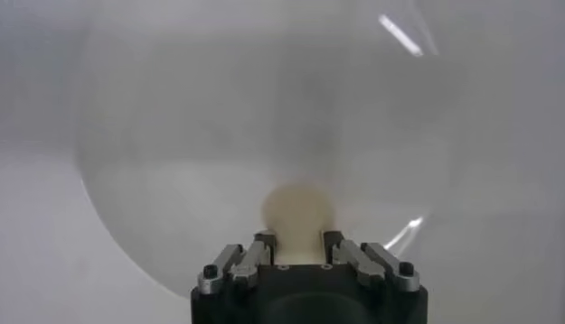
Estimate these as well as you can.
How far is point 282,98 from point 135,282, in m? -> 0.202 m
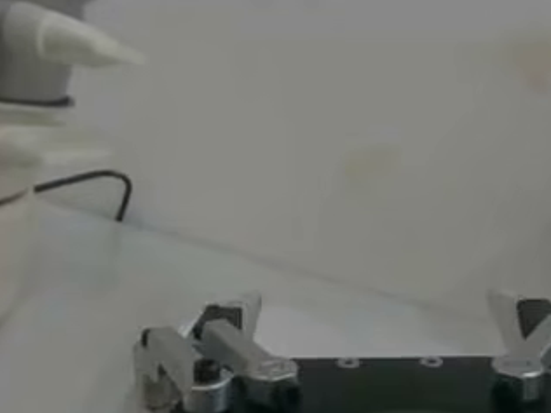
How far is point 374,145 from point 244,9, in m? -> 0.212 m
